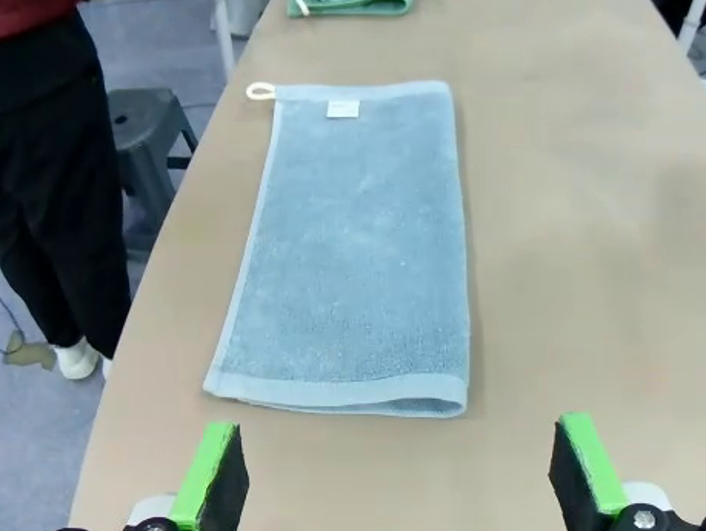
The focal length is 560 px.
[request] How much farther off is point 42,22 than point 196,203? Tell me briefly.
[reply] Behind point 196,203, at a greater camera distance, sits point 42,22, by 7.4 centimetres.
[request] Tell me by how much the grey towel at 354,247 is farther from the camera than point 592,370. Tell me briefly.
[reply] From the camera, the grey towel at 354,247 is more distant than point 592,370 by 7.4 centimetres.
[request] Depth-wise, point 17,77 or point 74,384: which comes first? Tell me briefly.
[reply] Between point 17,77 and point 74,384, the one closer to the camera is point 17,77.
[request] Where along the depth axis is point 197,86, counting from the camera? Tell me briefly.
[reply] In camera coordinates, point 197,86 has a depth of 214.3 centimetres.
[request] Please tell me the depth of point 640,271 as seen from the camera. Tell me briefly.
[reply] The range from the camera to point 640,271 is 42.9 centimetres.
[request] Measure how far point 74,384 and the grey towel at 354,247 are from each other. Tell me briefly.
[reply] The 3D distance between point 74,384 and the grey towel at 354,247 comes to 121.0 centimetres.
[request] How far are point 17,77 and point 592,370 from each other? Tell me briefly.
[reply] In the real scene, point 17,77 and point 592,370 are separated by 70.3 centimetres, point to point.
